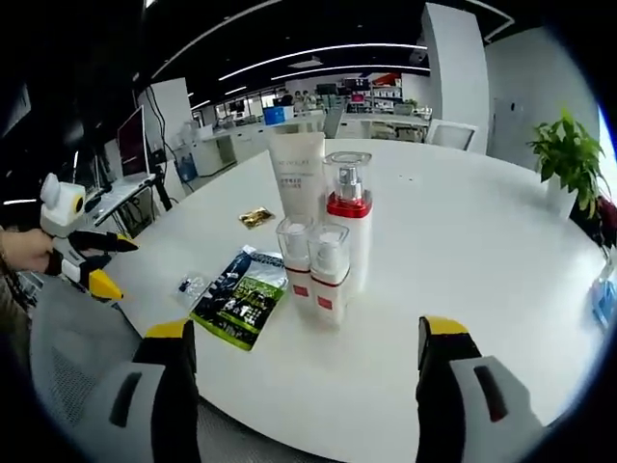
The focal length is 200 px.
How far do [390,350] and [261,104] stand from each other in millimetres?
6167

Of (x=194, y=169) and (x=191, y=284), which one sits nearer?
(x=191, y=284)

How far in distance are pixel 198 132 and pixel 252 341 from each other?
3.83 m

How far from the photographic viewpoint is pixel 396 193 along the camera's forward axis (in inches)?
17.32

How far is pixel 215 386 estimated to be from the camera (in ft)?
0.50

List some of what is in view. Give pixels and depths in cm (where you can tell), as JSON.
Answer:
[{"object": "white table", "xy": [463, 251], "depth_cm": 25.7}, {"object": "tall white tube", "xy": [299, 174], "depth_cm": 18.2}, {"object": "red collar", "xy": [347, 207], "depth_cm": 16.7}, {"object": "potted plant", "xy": [569, 154]}, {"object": "grey chair", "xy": [67, 367]}]

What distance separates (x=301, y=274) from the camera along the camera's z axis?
0.18 meters

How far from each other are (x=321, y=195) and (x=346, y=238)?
5.5 centimetres

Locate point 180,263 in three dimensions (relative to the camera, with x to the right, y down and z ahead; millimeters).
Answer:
(-241, 63, 332)

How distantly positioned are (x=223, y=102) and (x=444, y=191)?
6260 millimetres

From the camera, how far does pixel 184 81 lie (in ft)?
9.73

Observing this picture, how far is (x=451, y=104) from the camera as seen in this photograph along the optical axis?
5.122ft

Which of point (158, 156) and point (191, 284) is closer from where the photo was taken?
point (191, 284)

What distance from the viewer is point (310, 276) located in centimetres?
17.3

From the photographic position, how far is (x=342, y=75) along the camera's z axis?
4.33 m

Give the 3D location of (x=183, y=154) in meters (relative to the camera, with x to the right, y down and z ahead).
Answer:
(-2.416, -1.496, 3.259)

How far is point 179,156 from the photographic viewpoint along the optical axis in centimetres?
325.6

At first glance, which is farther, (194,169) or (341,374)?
(194,169)
